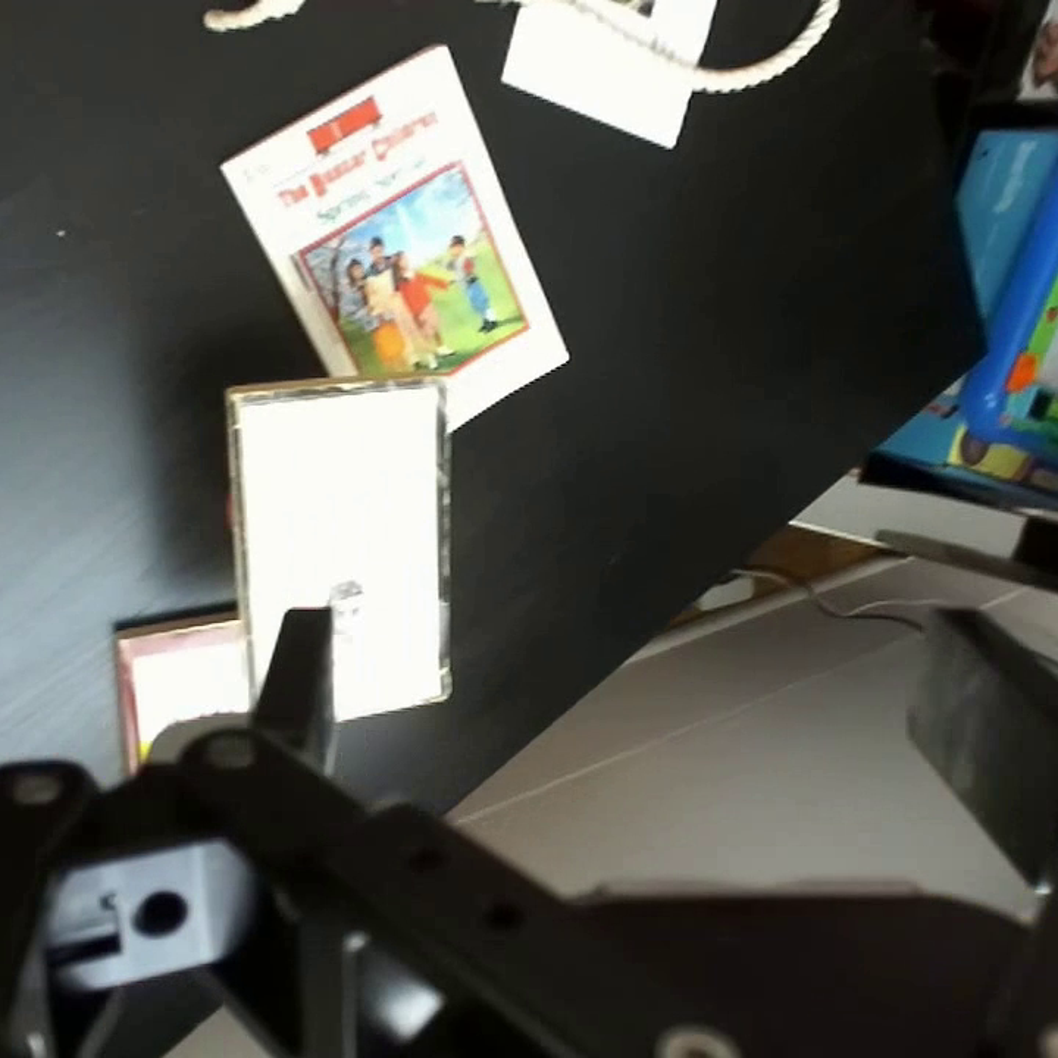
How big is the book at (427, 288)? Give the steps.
Real size ≈ 19.1 cm
Edge pixels: (330, 101), (488, 406)
Size in pixels = √((488 − 330)² + (406 − 101)²) = 343 px
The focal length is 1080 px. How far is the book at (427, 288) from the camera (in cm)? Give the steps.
Distance = focal length × real size / size in pixels = 1080 × 19.1 / 343 = 60.1 cm
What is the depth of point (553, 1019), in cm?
7.1
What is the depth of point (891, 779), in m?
1.128
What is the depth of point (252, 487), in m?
0.494
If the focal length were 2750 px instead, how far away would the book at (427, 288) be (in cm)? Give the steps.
Distance = focal length × real size / size in pixels = 2750 × 19.1 / 343 = 153.1 cm
